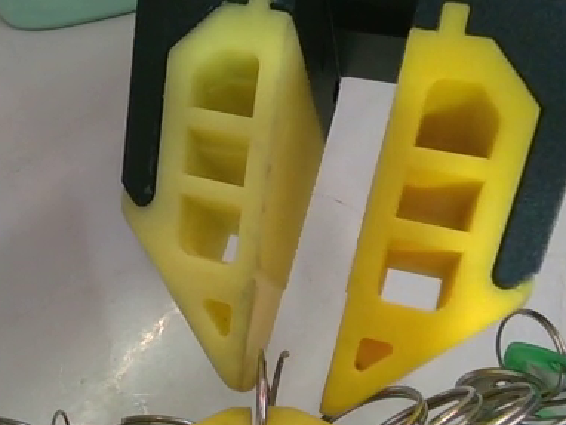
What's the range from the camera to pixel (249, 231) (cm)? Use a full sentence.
The estimated depth of pixel (249, 231) from the camera is 9.2 centimetres.
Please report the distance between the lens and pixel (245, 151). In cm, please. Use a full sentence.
In this image, the depth of pixel (245, 151) is roughly 9.4 centimetres.
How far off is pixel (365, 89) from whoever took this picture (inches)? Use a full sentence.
Pixel (365, 89) sits 14.0 inches from the camera.
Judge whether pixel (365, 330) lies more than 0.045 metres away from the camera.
Yes.
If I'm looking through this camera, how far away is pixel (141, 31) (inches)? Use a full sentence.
Measured from the camera, pixel (141, 31) is 3.7 inches away.
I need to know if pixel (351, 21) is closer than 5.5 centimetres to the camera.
No.
